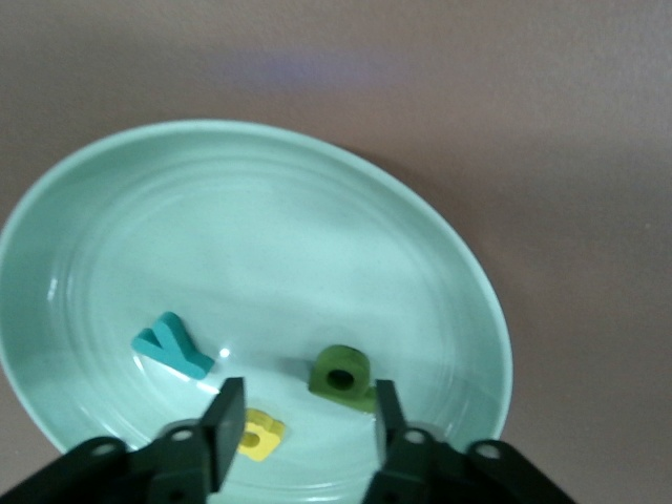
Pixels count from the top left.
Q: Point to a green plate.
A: (x=263, y=243)
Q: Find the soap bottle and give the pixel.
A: I can't answer that: there isn't a soap bottle in the photo.
